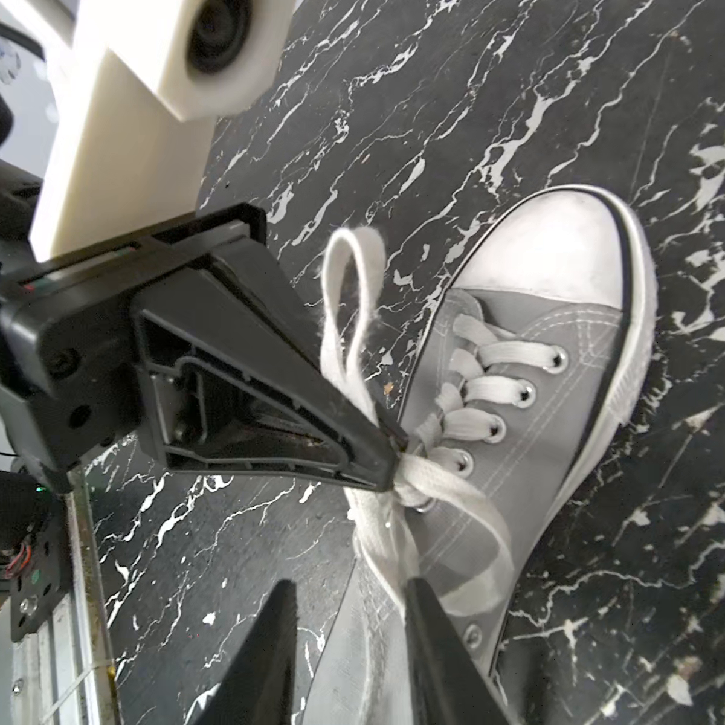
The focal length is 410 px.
Give the vector from the gripper fingertips to the shoe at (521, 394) in inches, in the camera frame with x forward, y left, z up. Answer: (1.9, -2.1, 1.7)
